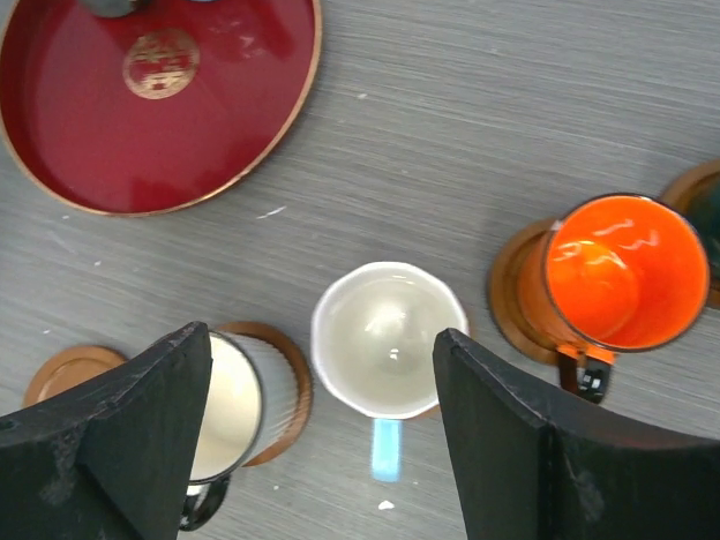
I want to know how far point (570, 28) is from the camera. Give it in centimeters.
That's 41.0 centimeters.
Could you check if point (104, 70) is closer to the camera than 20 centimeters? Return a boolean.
false
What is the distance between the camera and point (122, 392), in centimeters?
The camera is 8.9 centimeters from point (122, 392).
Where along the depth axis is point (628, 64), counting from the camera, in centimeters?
Around 39.9 centimeters.
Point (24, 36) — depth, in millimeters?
Maybe 457 millimeters.
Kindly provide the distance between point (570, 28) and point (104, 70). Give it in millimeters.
I get 407 millimeters.
